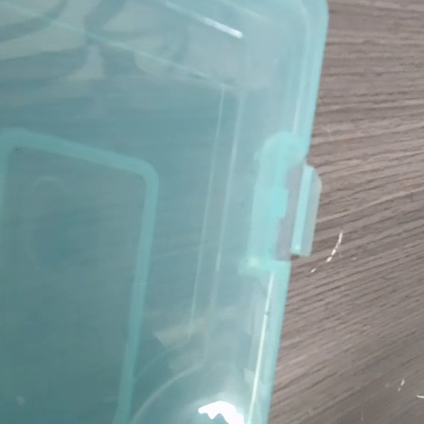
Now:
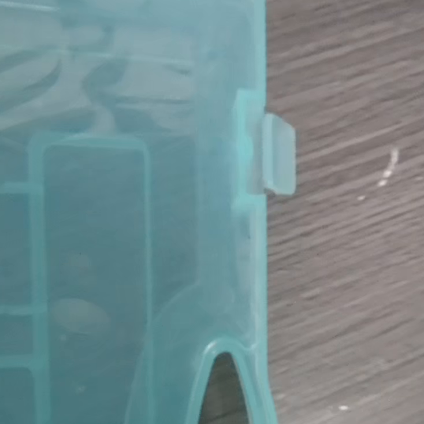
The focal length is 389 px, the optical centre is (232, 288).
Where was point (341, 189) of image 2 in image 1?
[300, 262]
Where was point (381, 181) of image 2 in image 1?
[328, 258]
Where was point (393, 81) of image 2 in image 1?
[347, 175]
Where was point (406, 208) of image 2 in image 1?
[343, 282]
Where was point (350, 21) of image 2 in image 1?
[325, 117]
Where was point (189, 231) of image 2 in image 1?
[175, 291]
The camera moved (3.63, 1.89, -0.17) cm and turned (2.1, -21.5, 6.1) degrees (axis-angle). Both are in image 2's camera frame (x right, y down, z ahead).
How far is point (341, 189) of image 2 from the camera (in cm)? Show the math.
Match in image 1: (300, 262)
Lens distortion: small, but non-square pixels can throw off triangulation
Depth ≈ 11.6 cm
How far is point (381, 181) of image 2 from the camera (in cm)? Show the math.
Match in image 1: (328, 258)
Lens distortion: small, but non-square pixels can throw off triangulation
Depth ≈ 11.9 cm
